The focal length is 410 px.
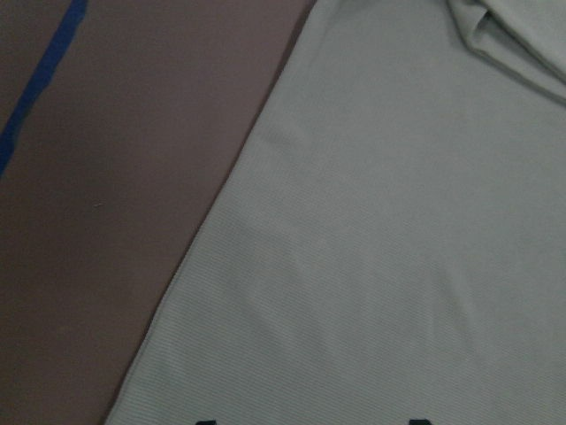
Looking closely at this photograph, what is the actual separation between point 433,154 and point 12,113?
243 mm

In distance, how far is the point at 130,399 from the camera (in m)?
0.215

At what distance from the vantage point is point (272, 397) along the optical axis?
0.757 ft

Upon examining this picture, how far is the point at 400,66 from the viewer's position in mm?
262

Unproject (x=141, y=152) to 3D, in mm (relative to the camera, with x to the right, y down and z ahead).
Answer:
(-78, -34, 226)

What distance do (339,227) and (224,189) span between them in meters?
0.071

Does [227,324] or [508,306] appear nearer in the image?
[227,324]

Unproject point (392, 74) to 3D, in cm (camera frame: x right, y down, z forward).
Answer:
(6.9, -8.9, 26.1)

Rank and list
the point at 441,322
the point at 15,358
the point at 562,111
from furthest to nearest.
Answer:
the point at 562,111
the point at 441,322
the point at 15,358

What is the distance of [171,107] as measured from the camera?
0.761 ft

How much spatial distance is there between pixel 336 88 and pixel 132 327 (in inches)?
7.13

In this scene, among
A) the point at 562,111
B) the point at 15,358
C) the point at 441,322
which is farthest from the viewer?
the point at 562,111

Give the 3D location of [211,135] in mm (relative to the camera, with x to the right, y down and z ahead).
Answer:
(-41, -46, 236)

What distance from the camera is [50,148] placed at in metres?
0.217

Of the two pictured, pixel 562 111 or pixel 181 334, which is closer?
pixel 181 334

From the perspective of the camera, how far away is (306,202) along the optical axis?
24.2cm

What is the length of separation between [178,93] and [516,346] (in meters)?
0.258

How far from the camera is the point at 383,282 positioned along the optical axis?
24.8 cm

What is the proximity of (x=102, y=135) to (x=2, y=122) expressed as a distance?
0.050 metres

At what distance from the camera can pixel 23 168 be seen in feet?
0.702

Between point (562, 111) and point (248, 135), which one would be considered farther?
point (562, 111)

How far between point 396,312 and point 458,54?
0.568 feet

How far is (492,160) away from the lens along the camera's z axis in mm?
270
